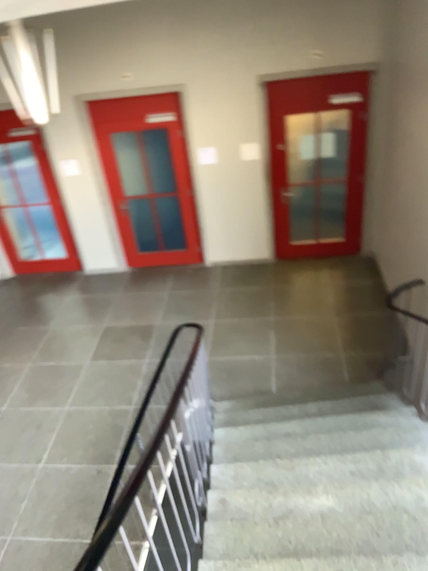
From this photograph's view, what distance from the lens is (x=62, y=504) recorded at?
13.0 ft

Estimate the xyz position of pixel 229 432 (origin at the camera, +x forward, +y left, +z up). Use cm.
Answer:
(375, -12, -116)

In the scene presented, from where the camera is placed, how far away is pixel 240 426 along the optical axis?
12.7 ft

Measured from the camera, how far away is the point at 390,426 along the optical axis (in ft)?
12.0

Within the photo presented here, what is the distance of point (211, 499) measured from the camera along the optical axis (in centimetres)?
279

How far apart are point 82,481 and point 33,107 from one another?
3117 mm

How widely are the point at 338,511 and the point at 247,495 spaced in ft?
1.74

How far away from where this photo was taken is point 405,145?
4.80 meters

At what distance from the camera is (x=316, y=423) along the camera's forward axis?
380 cm

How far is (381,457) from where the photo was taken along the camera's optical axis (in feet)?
10.4

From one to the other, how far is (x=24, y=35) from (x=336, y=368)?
4.00 metres

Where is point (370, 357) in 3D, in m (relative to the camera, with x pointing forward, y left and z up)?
(4.93, -1.59, -0.75)

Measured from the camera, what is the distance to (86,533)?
3740 millimetres

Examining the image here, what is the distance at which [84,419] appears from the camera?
15.6ft

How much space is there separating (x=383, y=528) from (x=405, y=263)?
2983mm

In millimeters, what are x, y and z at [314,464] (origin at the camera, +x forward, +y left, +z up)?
(3150, -652, -1180)
